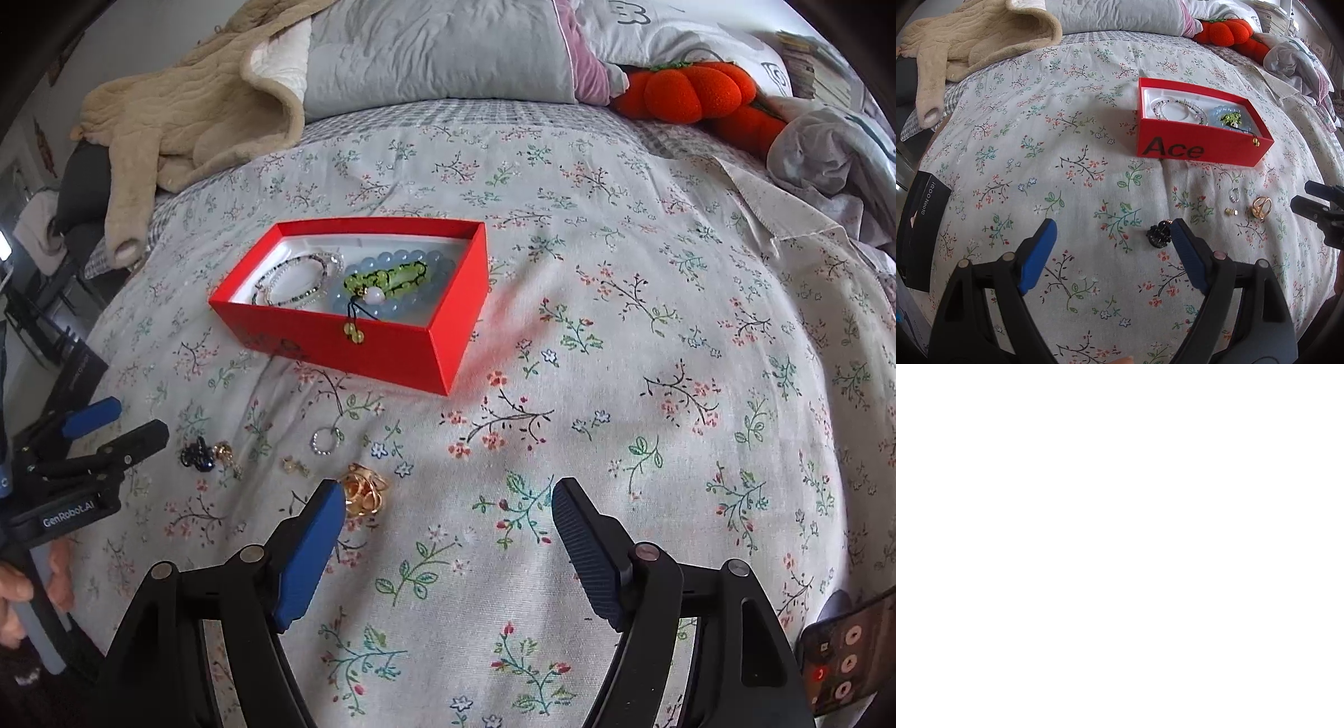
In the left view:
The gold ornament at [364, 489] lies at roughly 169mm from the camera.
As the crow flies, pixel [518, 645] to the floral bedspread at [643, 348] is 184mm.
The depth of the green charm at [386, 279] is 188mm.
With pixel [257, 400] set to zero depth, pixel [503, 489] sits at -55mm.
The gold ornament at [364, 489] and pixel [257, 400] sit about 112mm from each other.
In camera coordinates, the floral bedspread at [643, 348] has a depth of 195mm.
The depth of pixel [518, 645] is 122mm.
